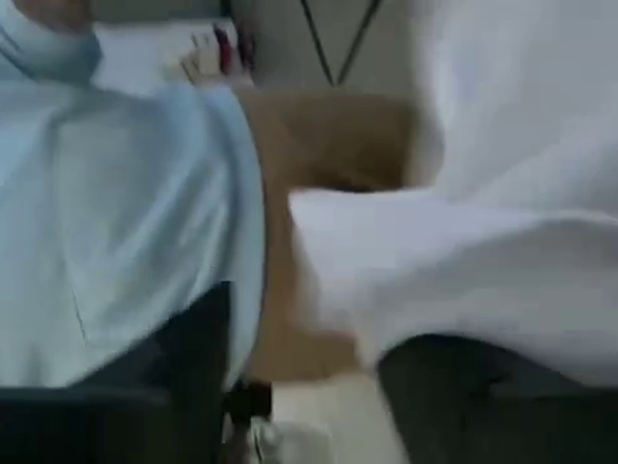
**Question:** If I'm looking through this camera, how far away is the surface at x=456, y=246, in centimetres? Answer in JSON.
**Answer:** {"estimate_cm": 7.9}

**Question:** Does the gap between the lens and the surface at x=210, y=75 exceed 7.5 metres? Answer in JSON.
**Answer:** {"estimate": false}

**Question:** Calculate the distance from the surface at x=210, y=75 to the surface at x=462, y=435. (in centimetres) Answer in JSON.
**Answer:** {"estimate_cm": 372.4}

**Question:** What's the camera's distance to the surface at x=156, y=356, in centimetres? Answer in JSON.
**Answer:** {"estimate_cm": 6.4}

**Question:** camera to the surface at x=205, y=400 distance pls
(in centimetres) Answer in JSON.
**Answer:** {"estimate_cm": 7.2}

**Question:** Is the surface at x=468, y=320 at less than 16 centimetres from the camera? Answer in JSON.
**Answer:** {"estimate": true}

